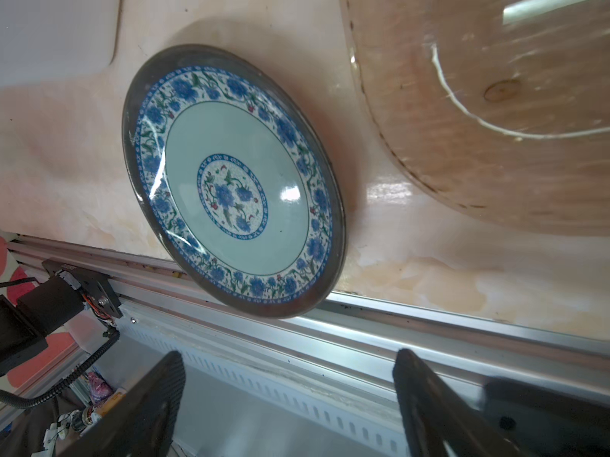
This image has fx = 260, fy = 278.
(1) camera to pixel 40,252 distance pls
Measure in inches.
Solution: About 16.2 in from the camera.
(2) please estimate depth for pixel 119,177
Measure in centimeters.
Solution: About 20.4 cm from the camera.
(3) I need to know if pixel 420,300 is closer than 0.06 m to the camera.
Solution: nope
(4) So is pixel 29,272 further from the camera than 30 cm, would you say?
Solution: yep
